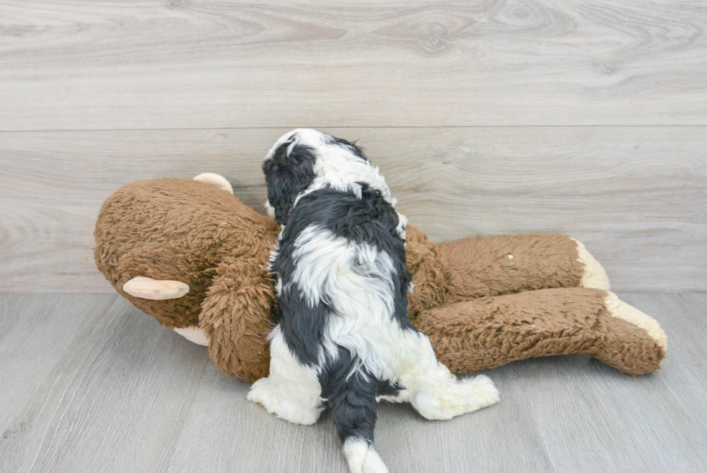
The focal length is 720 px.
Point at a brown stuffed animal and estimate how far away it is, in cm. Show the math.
Position in the image: (449, 295)
Endpoints: (94, 252), (661, 330)
Apparent size = sqrt((661 - 94)**2 + (330 - 252)**2) = 572 px
True size ~ 60.0 cm
Depth = focal length * true size / apparent size = 720 * 60.0 / 572 = 75.5 cm
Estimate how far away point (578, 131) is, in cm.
82.6
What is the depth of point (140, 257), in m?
0.725
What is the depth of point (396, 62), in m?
0.794
